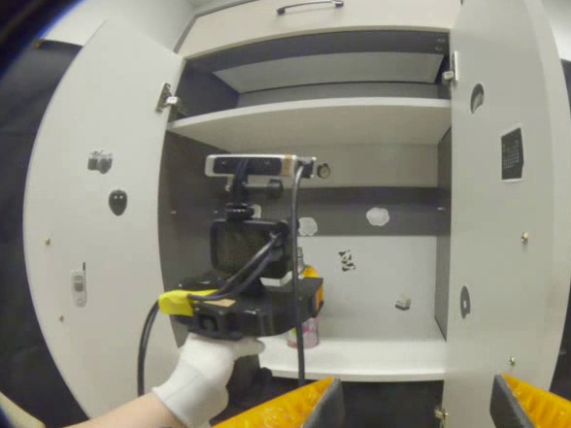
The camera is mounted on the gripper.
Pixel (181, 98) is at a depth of 53 cm.
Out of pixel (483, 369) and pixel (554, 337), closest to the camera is pixel (554, 337).
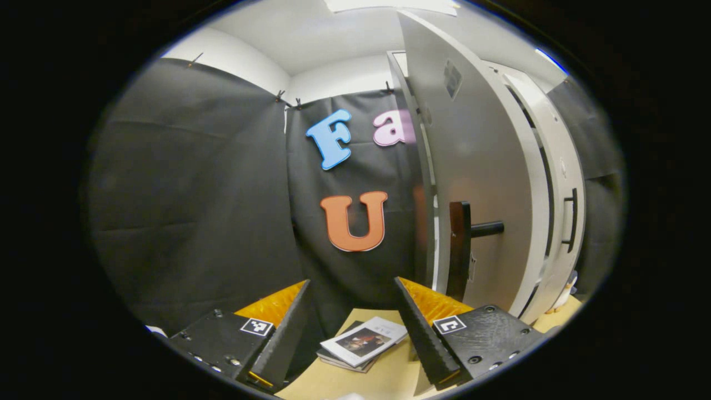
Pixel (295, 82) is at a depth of 95 cm.
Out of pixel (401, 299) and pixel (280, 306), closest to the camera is pixel (280, 306).
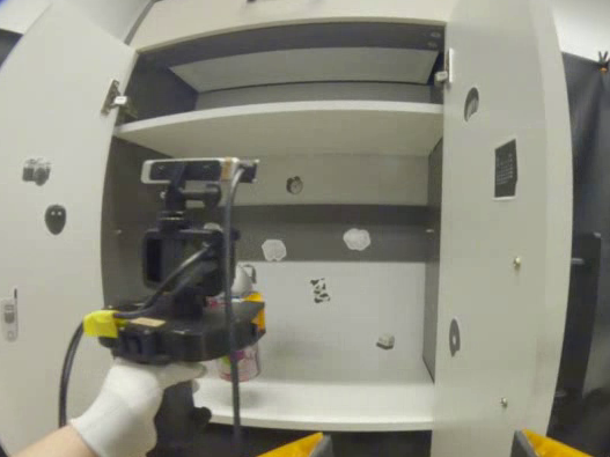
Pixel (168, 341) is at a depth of 24 cm.
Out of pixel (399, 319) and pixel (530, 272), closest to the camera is pixel (530, 272).
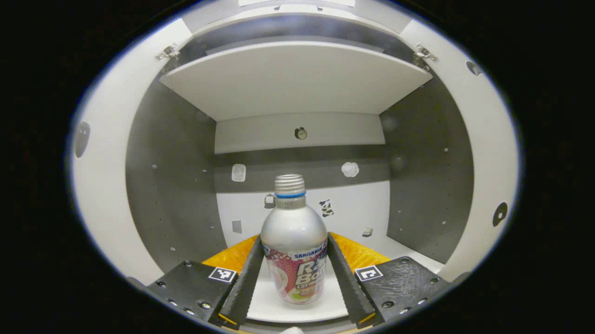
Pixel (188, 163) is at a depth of 23 cm.
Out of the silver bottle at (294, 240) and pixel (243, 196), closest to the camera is the silver bottle at (294, 240).
